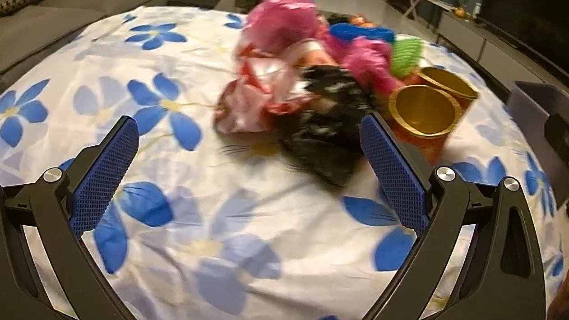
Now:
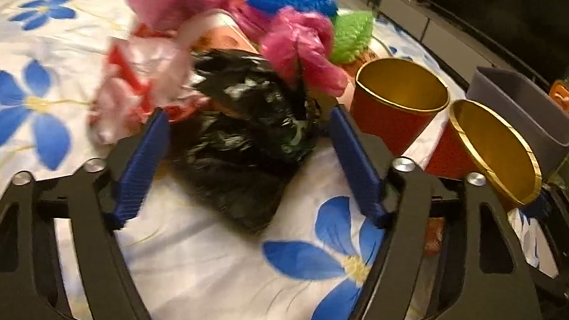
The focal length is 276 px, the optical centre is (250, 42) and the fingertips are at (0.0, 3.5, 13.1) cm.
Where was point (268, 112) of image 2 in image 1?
[352, 101]
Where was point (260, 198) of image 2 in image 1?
[343, 164]
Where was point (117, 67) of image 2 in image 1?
[246, 77]
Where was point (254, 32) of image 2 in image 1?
[336, 54]
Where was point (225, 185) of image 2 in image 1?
[320, 157]
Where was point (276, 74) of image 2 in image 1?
[356, 79]
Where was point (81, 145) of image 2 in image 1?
[208, 135]
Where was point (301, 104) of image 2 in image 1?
[371, 100]
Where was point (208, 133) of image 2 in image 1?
[306, 124]
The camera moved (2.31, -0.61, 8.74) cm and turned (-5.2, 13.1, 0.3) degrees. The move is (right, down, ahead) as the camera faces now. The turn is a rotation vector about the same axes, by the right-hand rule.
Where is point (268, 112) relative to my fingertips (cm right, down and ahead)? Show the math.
In image 1: (352, 101)
Lens distortion: too large to triangulate
Estimated depth ≈ 12.4 cm
Right of the camera = (x - centre x) × depth / focal length = (268 - 250) × 12.4 / 276 = 0.8 cm
Down from the camera = (y - centre y) × depth / focal length = (112 - 42) × 12.4 / 276 = 3.1 cm
From the fingertips = (right, down, depth) - fingertips = (0.8, 3.1, 12.4) - (0.0, 3.5, 13.1) = (0.8, -0.4, -0.7) cm
Between the fingers? yes
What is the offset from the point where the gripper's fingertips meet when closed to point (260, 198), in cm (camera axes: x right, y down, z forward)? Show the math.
In image 1: (343, 164)
Lens distortion: noticeable, but triangulation still works here
Without the rotation = (343, 164) rotated by (5.2, -13.1, -0.3) degrees = (275, 130)
Shift in y = 130 - 198 = -68 px
Pixels from centre = 130 - 42 = 88 px
Depth = (focal length × move down - pixels from centre × move ahead) / shift = (276 × (-0.61) - 88 × 8.74) / (-68) = (-168.36 - 769.12) / (-68) = -937.48 / (-68) = 13.8 cm
Right of the camera ≈ 0.5 cm
Down from the camera ≈ 8.8 cm
From the fingertips = (right, down, depth) - fingertips = (0.5, 8.8, 13.8) - (0.0, 3.5, 13.1) = (0.5, 5.3, 0.7) cm
Between the fingers? no
